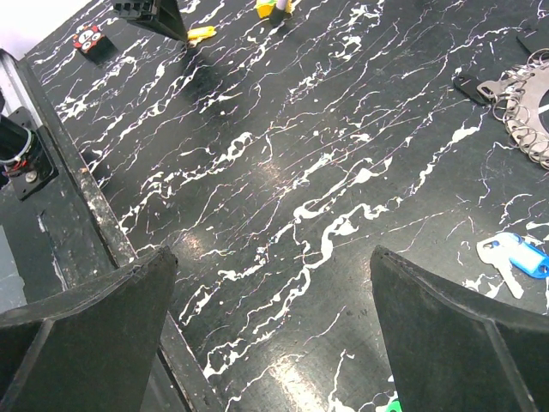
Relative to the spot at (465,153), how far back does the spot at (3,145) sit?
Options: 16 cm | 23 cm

16 cm

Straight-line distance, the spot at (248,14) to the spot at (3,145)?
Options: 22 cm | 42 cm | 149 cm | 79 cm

42 cm

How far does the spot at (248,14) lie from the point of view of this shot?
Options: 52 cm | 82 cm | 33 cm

52 cm

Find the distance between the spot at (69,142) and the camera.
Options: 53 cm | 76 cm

53 cm

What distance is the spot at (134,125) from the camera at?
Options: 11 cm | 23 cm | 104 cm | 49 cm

49 cm

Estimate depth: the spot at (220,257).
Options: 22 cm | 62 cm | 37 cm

37 cm

